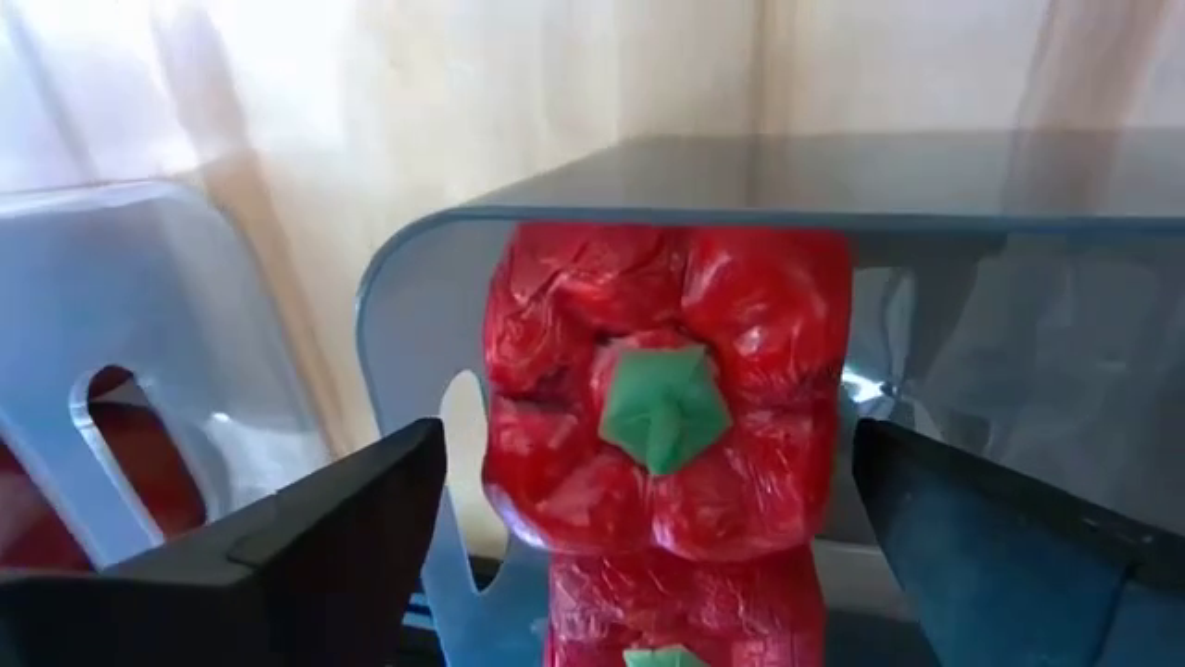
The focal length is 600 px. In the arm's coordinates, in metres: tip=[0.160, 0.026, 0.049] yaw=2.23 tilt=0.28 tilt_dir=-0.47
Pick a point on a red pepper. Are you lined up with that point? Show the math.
Red pepper: at (658, 412)
Where the gripper would land: (653, 443)
Error right in the picture ≈ 0.003 m
Error up in the picture ≈ 0.017 m
Picture right, in the arm's axes = (cos(yaw), sin(yaw)) = (cos(2.23), sin(2.23)) = (-0.612, 0.790)
Picture up, in the arm's axes = (-sin(yaw), cos(yaw)) = (-0.790, -0.612)
Move = error right × picture right + error up × picture up = 0.003 × (-0.612, 0.790) + 0.017 × (-0.790, -0.612) = (-0.015, -0.008) m
Goal = tip + move = (0.160, 0.026) + (-0.015, -0.008) = (0.145, 0.018) m
Length of the move = √((-0.015)² + (-0.008)²) = 0.017 m
Lined up (within 0.02 m)? 0.017 < 0.02, so yes
